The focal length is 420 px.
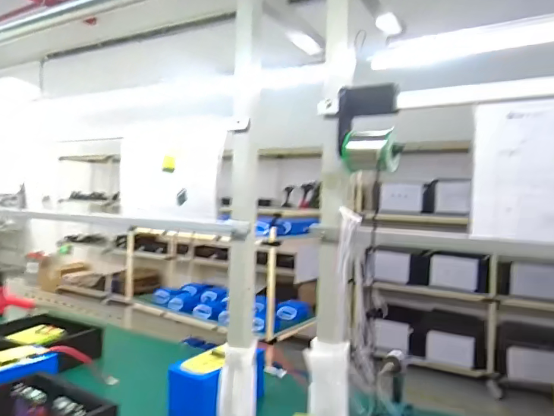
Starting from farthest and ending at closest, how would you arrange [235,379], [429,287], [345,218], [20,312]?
[429,287] > [20,312] > [235,379] > [345,218]

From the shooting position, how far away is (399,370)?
1054 millimetres

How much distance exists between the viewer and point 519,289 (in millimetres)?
2298

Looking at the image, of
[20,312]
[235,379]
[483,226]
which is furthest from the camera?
[20,312]

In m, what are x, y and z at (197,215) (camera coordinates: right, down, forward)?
(-0.168, 0.016, 0.879)

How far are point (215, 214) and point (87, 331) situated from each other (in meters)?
0.99

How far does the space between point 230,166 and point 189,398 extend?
672 mm

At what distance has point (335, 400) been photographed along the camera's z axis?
0.71 metres

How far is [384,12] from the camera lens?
1.05 metres

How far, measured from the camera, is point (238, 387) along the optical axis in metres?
0.83

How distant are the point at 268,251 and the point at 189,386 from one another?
95.0 cm

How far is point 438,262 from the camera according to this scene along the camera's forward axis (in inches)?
102.96

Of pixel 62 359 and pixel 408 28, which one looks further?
pixel 62 359

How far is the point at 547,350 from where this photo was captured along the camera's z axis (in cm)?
208.5

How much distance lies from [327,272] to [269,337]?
138.6 centimetres

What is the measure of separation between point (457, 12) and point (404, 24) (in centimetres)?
14.1

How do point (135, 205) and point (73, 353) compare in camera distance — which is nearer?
point (135, 205)

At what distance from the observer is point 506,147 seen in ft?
1.90

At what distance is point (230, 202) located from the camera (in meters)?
0.86

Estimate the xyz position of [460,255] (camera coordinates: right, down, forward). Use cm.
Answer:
(109.6, 28.5, 249.7)

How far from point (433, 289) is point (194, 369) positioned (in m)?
2.02

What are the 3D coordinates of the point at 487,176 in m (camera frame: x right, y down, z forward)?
(0.295, -0.045, 0.589)

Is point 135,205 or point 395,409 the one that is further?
point 395,409
